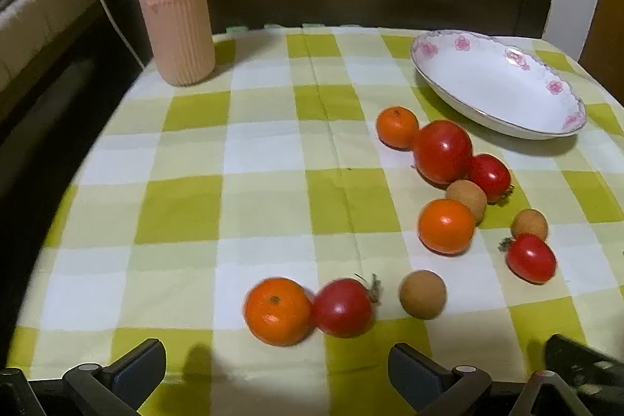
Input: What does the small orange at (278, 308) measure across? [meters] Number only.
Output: 0.031
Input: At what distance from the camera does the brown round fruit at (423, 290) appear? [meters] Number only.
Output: 0.171
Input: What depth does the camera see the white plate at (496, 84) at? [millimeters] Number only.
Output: 292
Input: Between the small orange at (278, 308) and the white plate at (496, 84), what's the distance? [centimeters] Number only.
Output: 32.6
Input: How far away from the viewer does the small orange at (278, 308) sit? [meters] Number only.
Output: 0.165
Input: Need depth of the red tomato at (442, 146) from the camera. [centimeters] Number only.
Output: 21.0
